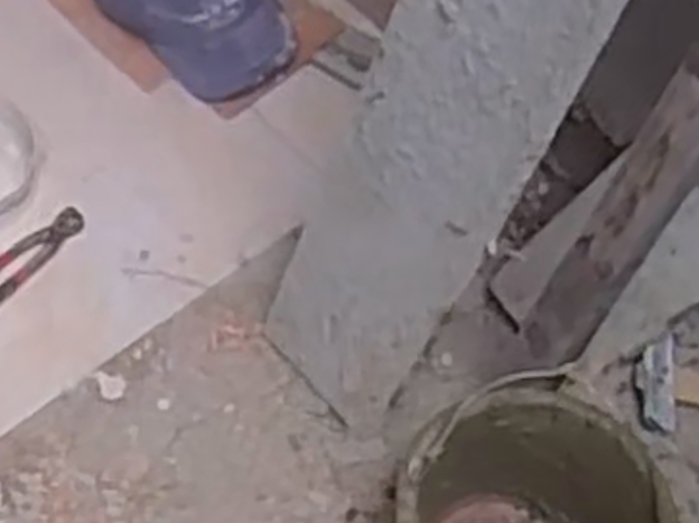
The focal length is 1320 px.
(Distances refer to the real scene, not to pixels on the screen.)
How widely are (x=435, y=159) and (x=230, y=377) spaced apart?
0.38m

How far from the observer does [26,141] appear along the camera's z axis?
4.720ft

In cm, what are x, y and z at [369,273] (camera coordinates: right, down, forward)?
(1.8, 1.1, 121.1)

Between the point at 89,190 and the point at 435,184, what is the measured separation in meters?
0.47

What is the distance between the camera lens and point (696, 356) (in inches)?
54.95

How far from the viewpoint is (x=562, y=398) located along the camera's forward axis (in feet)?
3.97

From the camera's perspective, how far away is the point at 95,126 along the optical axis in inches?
57.47

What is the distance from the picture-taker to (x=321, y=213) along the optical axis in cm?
139.7

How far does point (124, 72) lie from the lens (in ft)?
4.94

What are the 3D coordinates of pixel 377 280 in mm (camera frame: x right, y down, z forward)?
(25, 18, 1207)

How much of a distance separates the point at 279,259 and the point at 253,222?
4.8cm

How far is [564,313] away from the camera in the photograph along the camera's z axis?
1.17 meters

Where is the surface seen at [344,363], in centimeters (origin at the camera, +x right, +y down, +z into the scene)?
(-0.5, 9.9, 128.7)

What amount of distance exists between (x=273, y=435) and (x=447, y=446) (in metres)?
0.20

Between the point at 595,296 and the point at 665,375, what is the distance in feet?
0.81

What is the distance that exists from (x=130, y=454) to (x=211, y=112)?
411 millimetres

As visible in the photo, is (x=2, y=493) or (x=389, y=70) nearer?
(x=389, y=70)

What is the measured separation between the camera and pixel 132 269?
137.9 centimetres

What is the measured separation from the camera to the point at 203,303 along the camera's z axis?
1.37m

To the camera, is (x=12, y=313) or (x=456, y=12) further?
(x=12, y=313)
